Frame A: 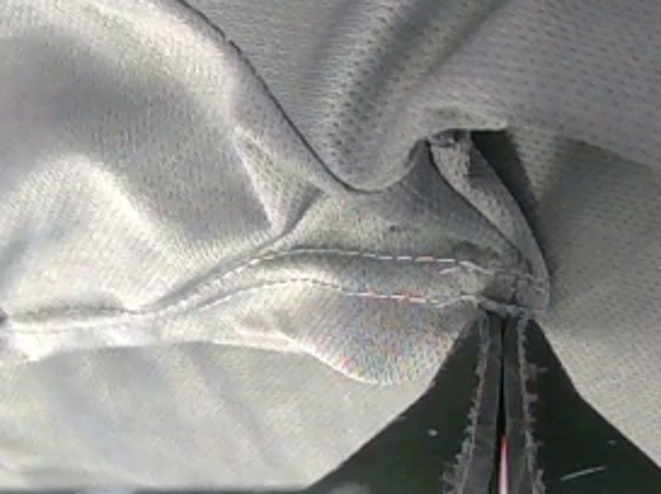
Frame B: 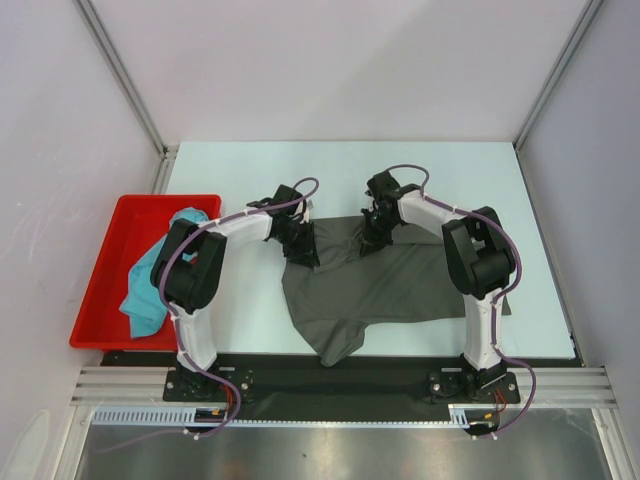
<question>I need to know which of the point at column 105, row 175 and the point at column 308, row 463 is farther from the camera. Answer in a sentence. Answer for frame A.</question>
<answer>Of the pair the point at column 105, row 175 and the point at column 308, row 463, the one farther out is the point at column 308, row 463.</answer>
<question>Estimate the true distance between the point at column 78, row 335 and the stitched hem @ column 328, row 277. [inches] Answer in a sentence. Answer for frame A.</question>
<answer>The stitched hem @ column 328, row 277 lies at a distance from the point at column 78, row 335 of about 3 inches.</answer>
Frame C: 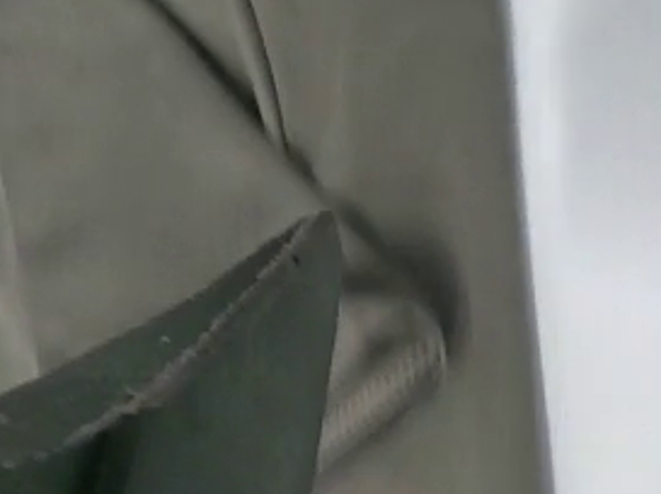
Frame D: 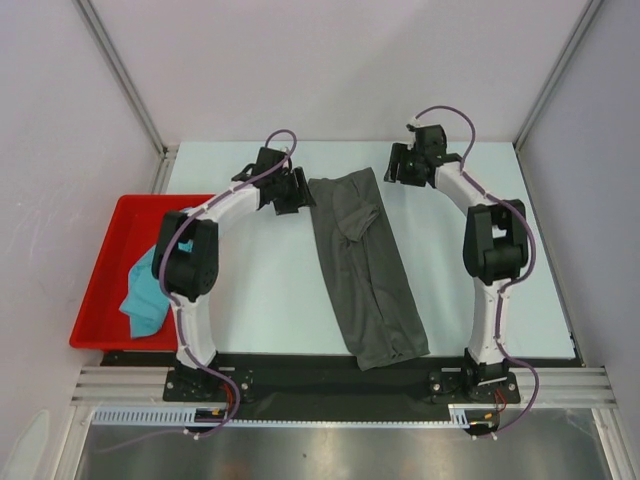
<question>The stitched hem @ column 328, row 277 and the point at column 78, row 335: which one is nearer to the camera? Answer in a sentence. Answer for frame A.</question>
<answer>Between the stitched hem @ column 328, row 277 and the point at column 78, row 335, the one closer to the camera is the stitched hem @ column 328, row 277.</answer>
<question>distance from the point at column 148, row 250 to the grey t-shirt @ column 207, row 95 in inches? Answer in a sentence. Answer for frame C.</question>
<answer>The point at column 148, row 250 and the grey t-shirt @ column 207, row 95 sit about 2 inches from each other.</answer>
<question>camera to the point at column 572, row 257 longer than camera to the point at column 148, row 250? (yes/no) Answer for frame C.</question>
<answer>no</answer>
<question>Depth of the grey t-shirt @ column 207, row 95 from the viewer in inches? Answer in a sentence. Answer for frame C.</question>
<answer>Measured from the camera, the grey t-shirt @ column 207, row 95 is 10 inches away.</answer>
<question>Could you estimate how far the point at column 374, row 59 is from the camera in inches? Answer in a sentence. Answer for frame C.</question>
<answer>As far as I can tell, the point at column 374, row 59 is 9 inches from the camera.</answer>
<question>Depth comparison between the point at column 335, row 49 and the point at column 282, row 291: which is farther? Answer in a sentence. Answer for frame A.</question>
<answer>Of the point at column 335, row 49 and the point at column 282, row 291, the camera is farther from the point at column 282, row 291.</answer>
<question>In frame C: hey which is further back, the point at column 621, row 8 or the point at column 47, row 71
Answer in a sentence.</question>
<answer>Of the point at column 621, row 8 and the point at column 47, row 71, the camera is farther from the point at column 47, row 71.</answer>
